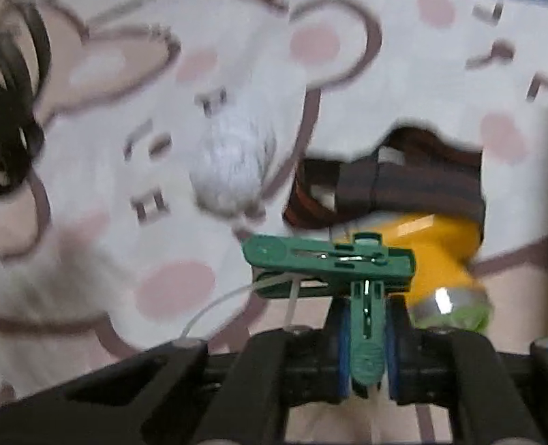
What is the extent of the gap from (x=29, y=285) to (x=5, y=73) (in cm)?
19.5

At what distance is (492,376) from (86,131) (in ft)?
1.319

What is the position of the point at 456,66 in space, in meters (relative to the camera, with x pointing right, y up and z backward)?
(0.131, 0.115, -0.345)

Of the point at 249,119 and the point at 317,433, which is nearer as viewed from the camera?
the point at 317,433

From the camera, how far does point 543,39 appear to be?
0.332 metres

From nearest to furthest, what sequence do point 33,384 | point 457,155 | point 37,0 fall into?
point 457,155 → point 33,384 → point 37,0

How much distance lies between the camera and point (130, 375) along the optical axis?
0.280 feet

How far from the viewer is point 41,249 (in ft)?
1.127

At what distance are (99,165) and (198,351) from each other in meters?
0.322

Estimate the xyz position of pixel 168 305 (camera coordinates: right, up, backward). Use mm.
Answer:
(-62, -48, -290)

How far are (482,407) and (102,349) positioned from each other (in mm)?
256

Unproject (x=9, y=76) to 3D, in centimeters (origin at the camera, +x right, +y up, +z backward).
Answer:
(-10.2, 5.1, -16.9)

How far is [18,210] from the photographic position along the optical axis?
371 mm

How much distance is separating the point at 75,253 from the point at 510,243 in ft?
0.912

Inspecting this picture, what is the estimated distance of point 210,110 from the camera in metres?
0.388

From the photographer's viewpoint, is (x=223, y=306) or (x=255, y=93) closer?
(x=223, y=306)

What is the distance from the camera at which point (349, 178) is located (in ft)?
0.846

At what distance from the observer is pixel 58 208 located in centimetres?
36.6

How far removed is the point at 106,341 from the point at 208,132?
5.76 inches

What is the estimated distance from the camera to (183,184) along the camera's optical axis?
0.350 metres

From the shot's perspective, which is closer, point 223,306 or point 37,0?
point 223,306

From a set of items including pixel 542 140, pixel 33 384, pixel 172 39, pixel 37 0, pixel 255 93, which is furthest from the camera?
pixel 37 0

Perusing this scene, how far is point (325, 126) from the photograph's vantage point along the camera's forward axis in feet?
1.148
